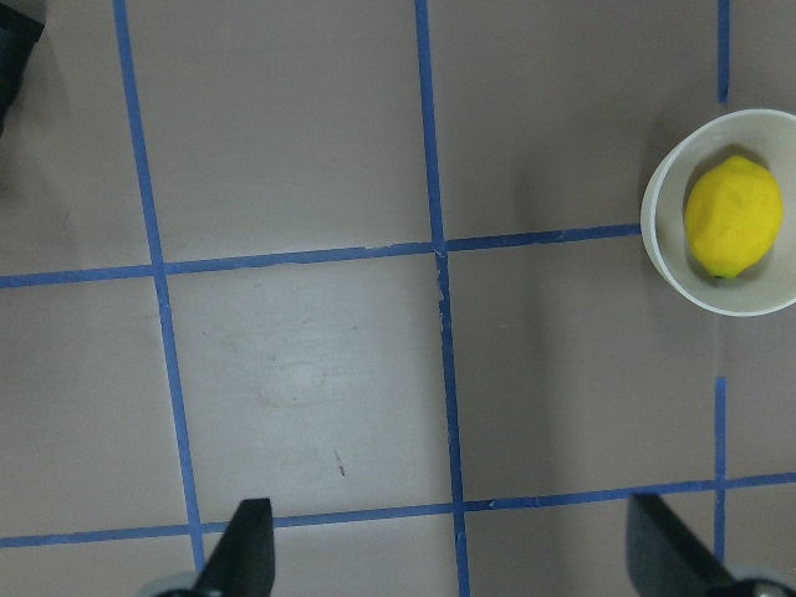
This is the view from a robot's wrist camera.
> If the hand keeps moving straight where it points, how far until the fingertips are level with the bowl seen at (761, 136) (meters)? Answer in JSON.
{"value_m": 0.302}
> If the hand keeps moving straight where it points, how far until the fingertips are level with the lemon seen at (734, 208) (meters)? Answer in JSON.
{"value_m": 0.284}
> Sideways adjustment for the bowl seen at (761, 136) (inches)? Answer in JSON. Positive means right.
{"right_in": 10.3}
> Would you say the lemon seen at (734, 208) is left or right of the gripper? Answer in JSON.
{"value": "right"}
